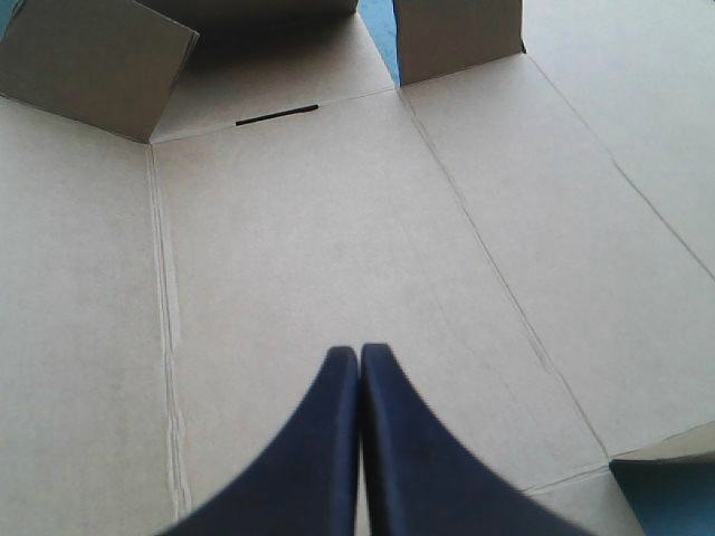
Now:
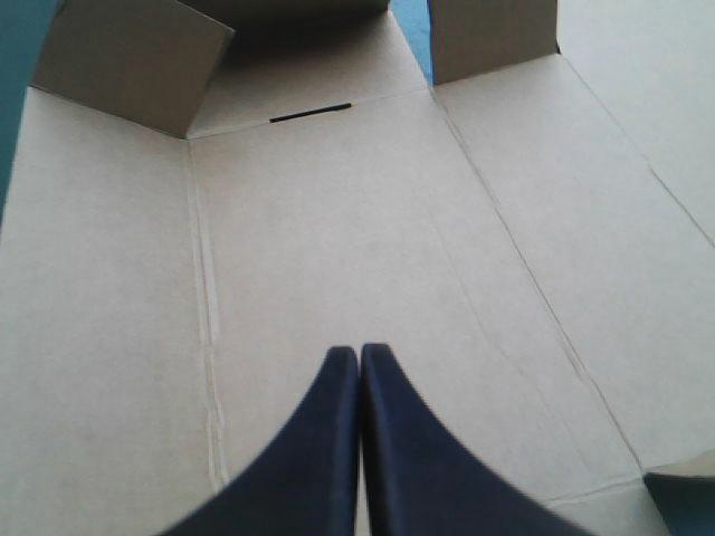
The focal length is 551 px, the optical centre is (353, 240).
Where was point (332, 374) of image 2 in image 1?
on the gripper
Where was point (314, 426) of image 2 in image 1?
on the gripper
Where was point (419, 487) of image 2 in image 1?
on the gripper
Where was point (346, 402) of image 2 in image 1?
on the gripper
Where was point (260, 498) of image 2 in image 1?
on the gripper
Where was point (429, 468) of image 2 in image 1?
on the gripper
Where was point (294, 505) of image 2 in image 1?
on the gripper
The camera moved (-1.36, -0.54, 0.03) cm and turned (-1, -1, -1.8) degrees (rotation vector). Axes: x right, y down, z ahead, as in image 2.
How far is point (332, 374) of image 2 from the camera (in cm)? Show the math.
In image 1: it moves with the camera, so can't triangulate
Depth: about 10.0 cm
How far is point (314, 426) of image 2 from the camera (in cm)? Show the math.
In image 1: it moves with the camera, so can't triangulate
Depth: about 8.3 cm
